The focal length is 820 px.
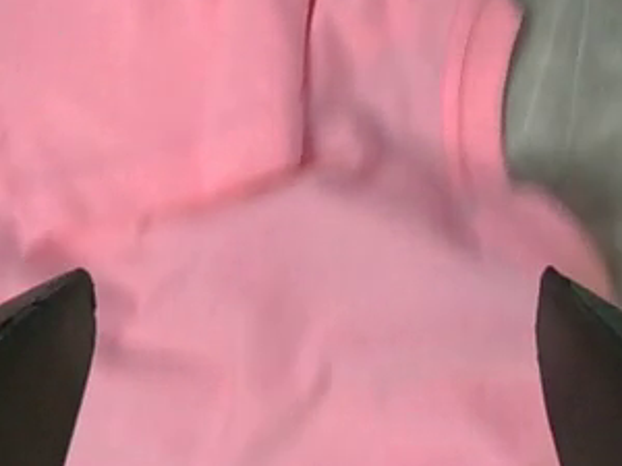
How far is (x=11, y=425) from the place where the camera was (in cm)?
11.5

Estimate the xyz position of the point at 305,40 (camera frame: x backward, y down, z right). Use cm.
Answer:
(-30.0, -7.2, -0.2)

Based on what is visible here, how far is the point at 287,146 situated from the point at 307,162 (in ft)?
0.03

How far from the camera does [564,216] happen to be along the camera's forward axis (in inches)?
11.05

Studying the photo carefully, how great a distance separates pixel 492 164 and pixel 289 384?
0.12 m

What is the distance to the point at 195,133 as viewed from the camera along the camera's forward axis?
0.32m

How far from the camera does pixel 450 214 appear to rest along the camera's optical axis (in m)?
0.29

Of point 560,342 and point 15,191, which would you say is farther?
point 15,191

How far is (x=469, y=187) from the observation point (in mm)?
290

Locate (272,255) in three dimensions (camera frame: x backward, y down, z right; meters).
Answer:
(-0.319, 0.009, -0.015)

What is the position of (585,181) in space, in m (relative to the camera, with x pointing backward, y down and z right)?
(-0.277, -0.018, 0.095)

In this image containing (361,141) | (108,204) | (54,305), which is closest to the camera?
(54,305)

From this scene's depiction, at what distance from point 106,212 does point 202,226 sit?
0.142 feet

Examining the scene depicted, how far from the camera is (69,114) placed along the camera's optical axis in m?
0.34

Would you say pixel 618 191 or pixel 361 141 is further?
pixel 361 141

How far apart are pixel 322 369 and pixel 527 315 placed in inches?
3.24

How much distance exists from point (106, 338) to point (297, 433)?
91 millimetres

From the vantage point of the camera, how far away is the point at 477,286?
0.969 feet

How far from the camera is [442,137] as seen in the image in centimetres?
29.0

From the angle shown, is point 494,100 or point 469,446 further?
point 469,446

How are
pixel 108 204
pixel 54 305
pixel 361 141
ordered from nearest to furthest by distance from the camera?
pixel 54 305 → pixel 361 141 → pixel 108 204

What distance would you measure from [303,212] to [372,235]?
0.091ft

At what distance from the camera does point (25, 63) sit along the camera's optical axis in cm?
34.1
